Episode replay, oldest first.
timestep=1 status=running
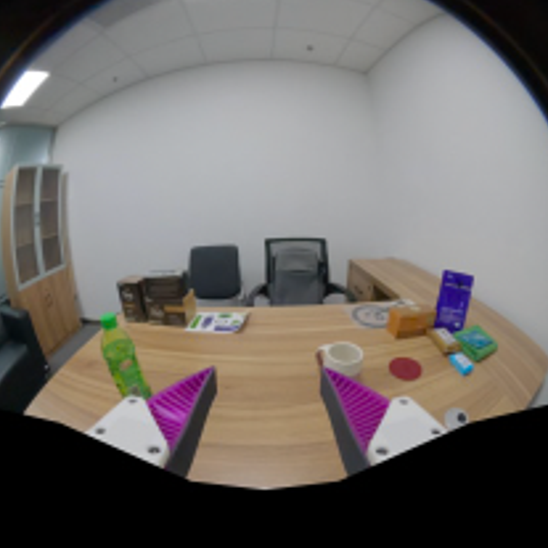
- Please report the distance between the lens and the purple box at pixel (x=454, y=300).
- ~54.8cm.
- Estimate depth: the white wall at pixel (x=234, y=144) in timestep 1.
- ~162.7cm.
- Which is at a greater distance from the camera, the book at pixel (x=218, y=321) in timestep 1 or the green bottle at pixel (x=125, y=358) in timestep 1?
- The book.
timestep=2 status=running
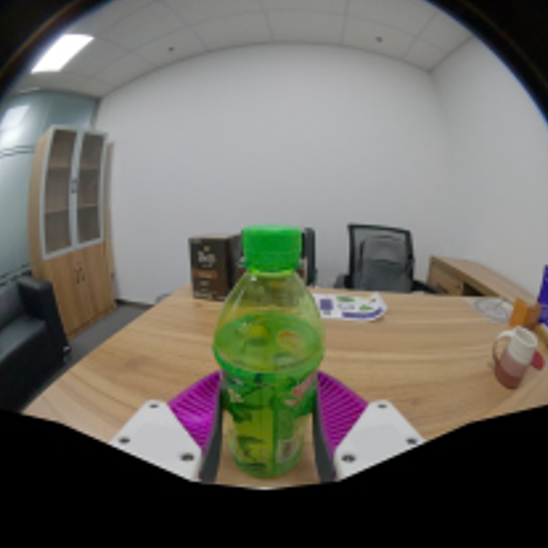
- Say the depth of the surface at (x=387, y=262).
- ~110.2cm.
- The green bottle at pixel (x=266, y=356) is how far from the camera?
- ~9.3cm.
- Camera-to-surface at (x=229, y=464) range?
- ~15.2cm.
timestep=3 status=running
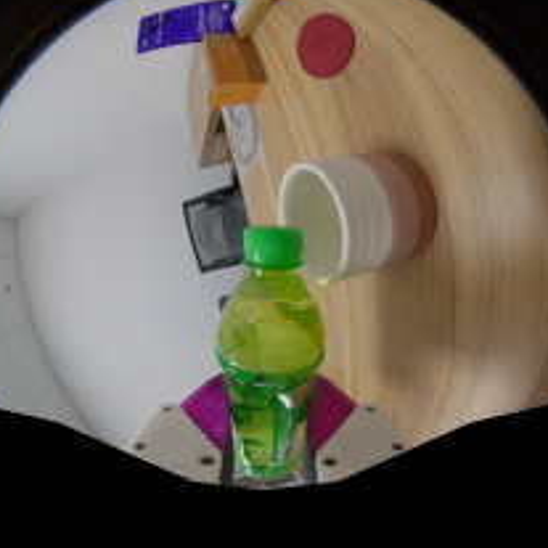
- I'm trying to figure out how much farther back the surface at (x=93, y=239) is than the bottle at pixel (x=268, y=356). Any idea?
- ~115.2cm.
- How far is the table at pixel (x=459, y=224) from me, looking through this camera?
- ~10.4cm.
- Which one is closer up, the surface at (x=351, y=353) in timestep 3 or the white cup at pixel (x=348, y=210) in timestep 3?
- The white cup at pixel (x=348, y=210) in timestep 3.
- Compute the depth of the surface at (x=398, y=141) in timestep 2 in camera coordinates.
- ~133.9cm.
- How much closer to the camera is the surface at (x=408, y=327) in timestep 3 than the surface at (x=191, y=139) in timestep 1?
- 142.2cm.
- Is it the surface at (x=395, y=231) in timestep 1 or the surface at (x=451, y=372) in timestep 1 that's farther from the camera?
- The surface at (x=395, y=231) in timestep 1.
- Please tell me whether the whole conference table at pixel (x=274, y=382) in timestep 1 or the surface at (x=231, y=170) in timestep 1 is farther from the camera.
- The surface at (x=231, y=170) in timestep 1.
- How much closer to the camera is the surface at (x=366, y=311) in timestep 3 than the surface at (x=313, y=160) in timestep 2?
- 127.4cm.
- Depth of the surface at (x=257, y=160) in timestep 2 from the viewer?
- ~156.0cm.
